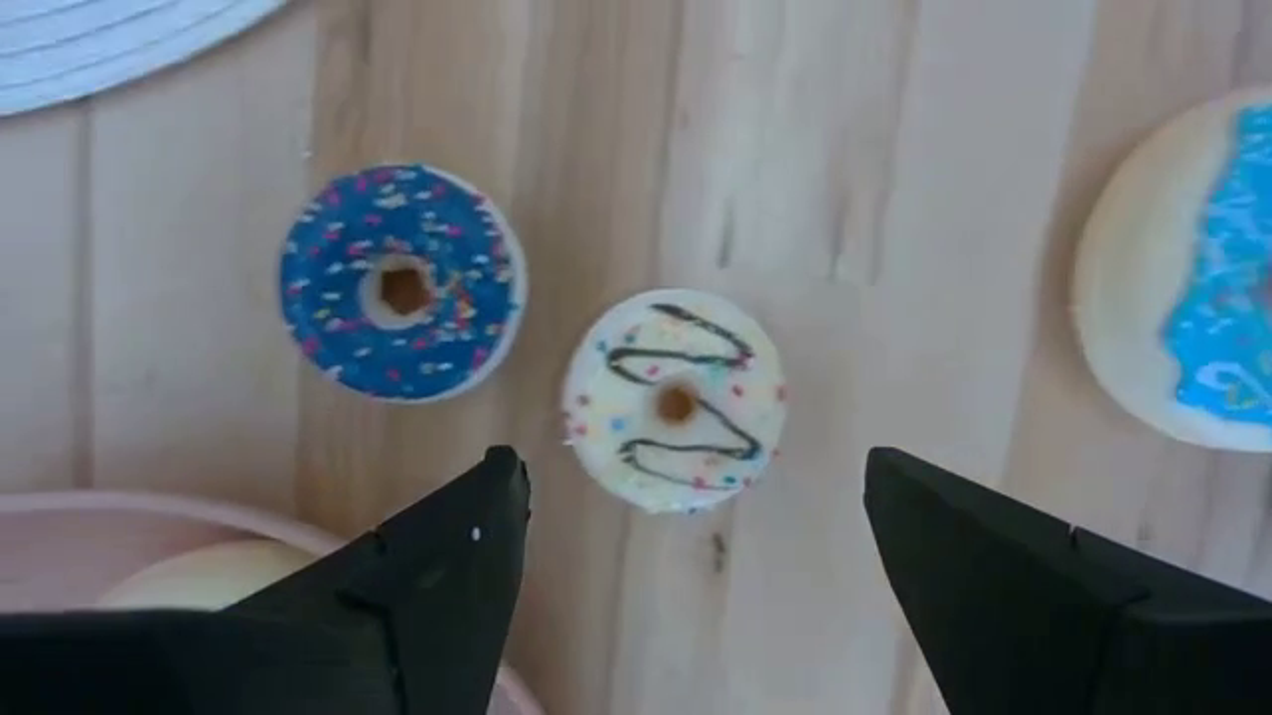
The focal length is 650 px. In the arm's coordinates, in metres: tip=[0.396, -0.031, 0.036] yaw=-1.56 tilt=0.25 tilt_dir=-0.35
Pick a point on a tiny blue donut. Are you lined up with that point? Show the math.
Tiny blue donut: pixel (400, 283)
Where the gripper would land: (675, 431)
Error right in the picture ~ -0.056 m
Error up in the picture ~ 0.031 m
Picture right, in the arm's axes = (cos(yaw), sin(yaw)) = (cos(-1.56), sin(-1.56)) = (0.011, -1.000)
Picture up, in the arm's axes = (-sin(yaw), cos(yaw)) = (1.000, 0.011)
Move = error right * picture right + error up * picture up = -0.056 * (0.011, -1.000) + 0.031 * (1.000, 0.011) = (0.030, 0.056) m
New position = tip + move = (0.396, -0.031) + (0.030, 0.056) = (0.426, 0.025) m
Length of the move = sqrt(0.030**2 + 0.056**2) = 0.064 m
Lined up (within 0.02 m)? 0.064 >= 0.02, so no
